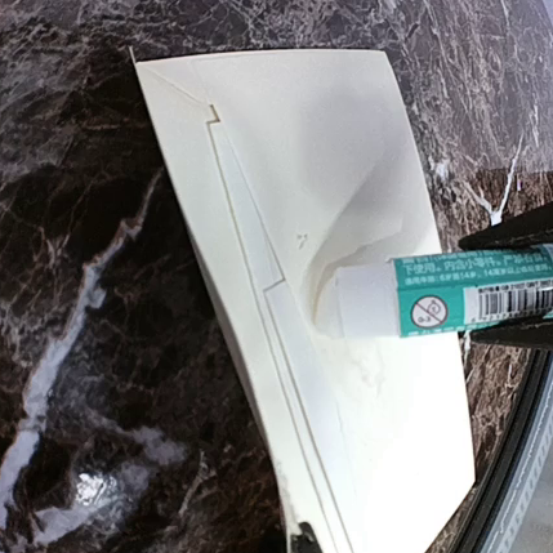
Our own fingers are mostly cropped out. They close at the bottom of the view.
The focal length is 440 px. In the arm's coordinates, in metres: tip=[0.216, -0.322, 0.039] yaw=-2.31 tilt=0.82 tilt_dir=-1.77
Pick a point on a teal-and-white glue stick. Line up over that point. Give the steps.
Teal-and-white glue stick: pixel (458, 291)
Spot straight below the gripper: (223, 502)
Error right in the picture ≈ 0.047 m
Error up in the picture ≈ 0.057 m
Picture right, in the arm's axes = (cos(yaw), sin(yaw)) = (cos(-2.31), sin(-2.31)) = (-0.674, -0.739)
Picture up, in the arm's axes = (-sin(yaw), cos(yaw)) = (0.739, -0.674)
Move = error right × picture right + error up × picture up = 0.047 × (-0.674, -0.739) + 0.057 × (0.739, -0.674) = (0.010, -0.073) m
Target = tip + move = (0.216, -0.322) + (0.010, -0.073) = (0.226, -0.395) m
Distance to move = √(0.010² + (-0.073)²) = 0.074 m
Lined up to begin with (within 0.02 m)? 0.074 ≥ 0.02, so no
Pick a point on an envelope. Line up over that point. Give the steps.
Envelope: pixel (288, 146)
Spot straight below the gripper: (223, 502)
Error right in the picture ≈ 0.024 m
Error up in the picture ≈ 0.100 m
Picture right, in the arm's axes = (cos(yaw), sin(yaw)) = (cos(-2.31), sin(-2.31)) = (-0.674, -0.739)
Picture up, in the arm's axes = (-sin(yaw), cos(yaw)) = (0.739, -0.674)
Move = error right × picture right + error up × picture up = 0.024 × (-0.674, -0.739) + 0.100 × (0.739, -0.674) = (0.058, -0.085) m
Target = tip + move = (0.216, -0.322) + (0.058, -0.085) = (0.274, -0.407) m
Distance to move = √(0.058² + (-0.085)²) = 0.103 m
Lined up to begin with (within 0.02 m)? 0.103 ≥ 0.02, so no
